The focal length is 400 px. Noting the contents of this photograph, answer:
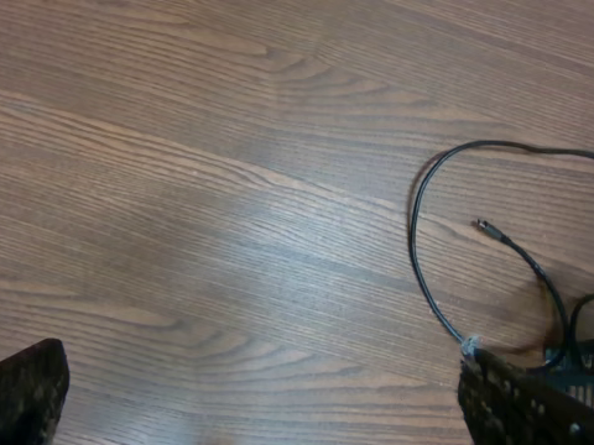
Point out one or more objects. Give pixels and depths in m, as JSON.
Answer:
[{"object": "plug", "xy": [482, 225], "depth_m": 0.428}]

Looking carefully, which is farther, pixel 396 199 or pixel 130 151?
pixel 396 199

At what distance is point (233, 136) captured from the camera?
0.395m

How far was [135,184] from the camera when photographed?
37.5cm

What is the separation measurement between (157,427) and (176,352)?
0.227 ft

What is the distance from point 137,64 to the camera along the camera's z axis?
0.386m

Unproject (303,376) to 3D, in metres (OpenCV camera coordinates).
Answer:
(0.006, 0.148, 0.387)

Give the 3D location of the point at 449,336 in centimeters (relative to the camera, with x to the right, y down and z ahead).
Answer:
(15.3, 11.5, 41.4)

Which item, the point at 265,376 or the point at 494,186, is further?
the point at 494,186

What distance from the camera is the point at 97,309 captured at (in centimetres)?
36.0

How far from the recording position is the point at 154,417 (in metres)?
0.361

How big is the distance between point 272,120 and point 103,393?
0.305 m

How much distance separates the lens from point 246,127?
39.8 centimetres

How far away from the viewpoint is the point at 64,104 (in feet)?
1.217

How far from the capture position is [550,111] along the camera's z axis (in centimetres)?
45.6

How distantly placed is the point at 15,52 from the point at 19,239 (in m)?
0.181

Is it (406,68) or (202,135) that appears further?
(406,68)

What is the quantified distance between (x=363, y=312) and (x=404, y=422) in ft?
0.376
